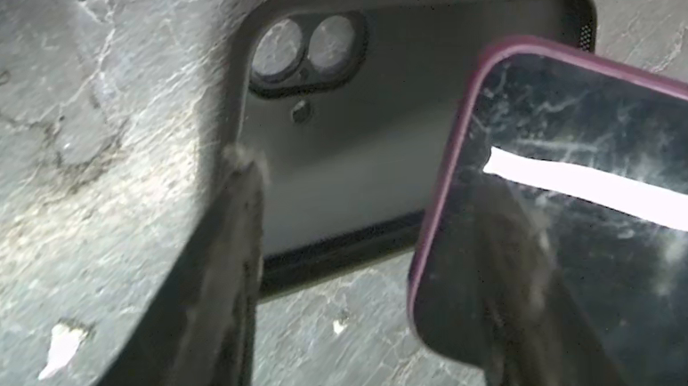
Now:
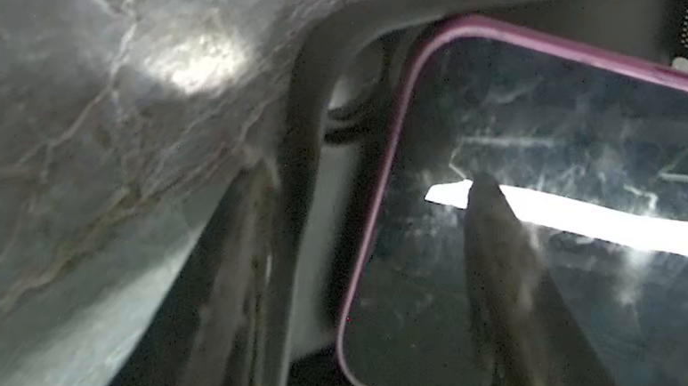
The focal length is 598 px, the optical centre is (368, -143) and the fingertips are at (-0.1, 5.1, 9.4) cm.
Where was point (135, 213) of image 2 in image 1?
[117, 158]
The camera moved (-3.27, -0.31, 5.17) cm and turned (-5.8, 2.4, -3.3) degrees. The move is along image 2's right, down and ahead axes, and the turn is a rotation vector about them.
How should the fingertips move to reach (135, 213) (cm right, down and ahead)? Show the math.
In image 1: (117, 158)
Lens distortion: small
With the camera's turn undone = (117, 158) rotated by (5.8, -2.4, 3.3) degrees = (84, 75)
Disparity in y = 75 − 213 = -138 px
Pixels from centre = 75 − (-143) = 218 px
Depth = (focal length × move down − pixels from centre × move ahead) ÷ disparity = (598 × (-0.31) − 218 × 5.17) ÷ (-138) = (-185.38 − 1127.06) ÷ (-138) = -1312.44 ÷ (-138) = 9.5 cm
Right of the camera ≈ -3.7 cm
Down from the camera ≈ 5.4 cm
Offset = (right, down, depth) − fingertips = (-3.7, 5.4, 9.5) − (-0.1, 5.1, 9.4) = (-3.6, 0.3, 0.1) cm
If I closed now, would that point be between the fingertips? maybe
